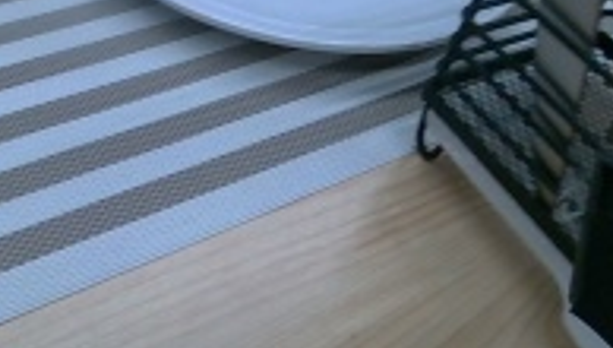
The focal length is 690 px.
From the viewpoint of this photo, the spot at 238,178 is 22 centimetres away.
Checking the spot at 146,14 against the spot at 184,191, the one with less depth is the spot at 184,191.
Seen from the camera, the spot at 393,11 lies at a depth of 29 centimetres.
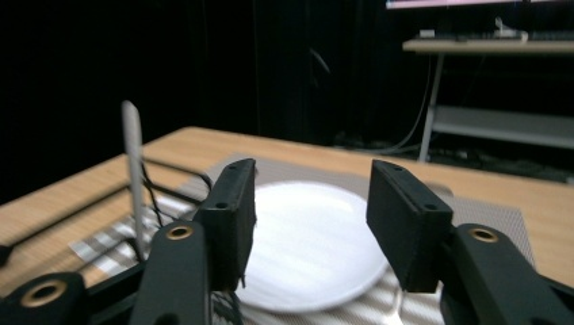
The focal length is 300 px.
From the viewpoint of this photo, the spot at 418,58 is 178 centimetres away.
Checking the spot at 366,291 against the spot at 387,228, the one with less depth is the spot at 387,228.
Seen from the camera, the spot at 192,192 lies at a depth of 44 centimetres.
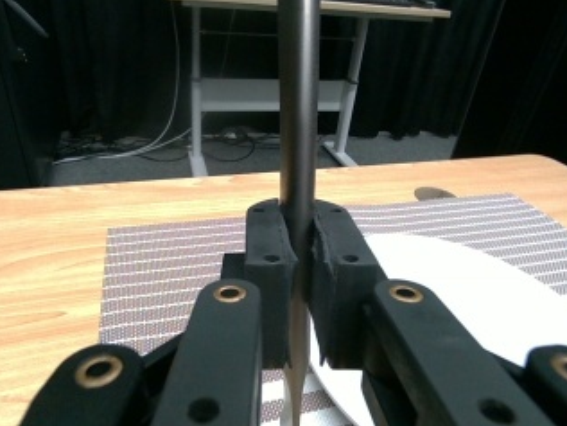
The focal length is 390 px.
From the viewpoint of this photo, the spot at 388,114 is 233 centimetres away.
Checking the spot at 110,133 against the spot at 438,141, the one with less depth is the spot at 110,133.
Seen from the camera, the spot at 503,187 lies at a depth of 49 centimetres.
